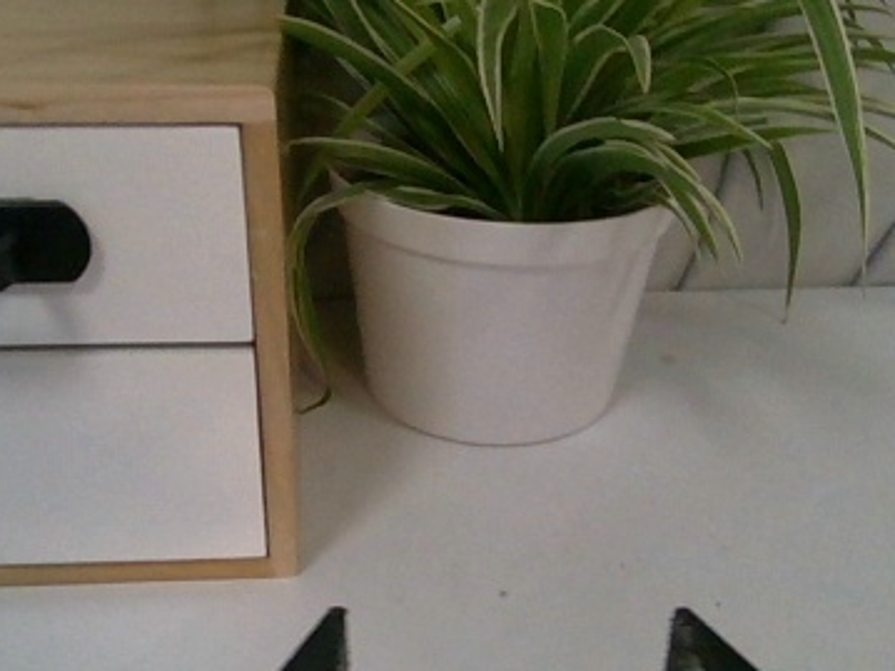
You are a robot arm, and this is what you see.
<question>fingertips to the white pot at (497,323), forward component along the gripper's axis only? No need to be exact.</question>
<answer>~342 millimeters</answer>
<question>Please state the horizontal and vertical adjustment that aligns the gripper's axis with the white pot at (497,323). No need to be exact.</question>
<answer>32 millimeters right and 126 millimeters down</answer>
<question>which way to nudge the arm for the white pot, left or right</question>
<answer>right</answer>
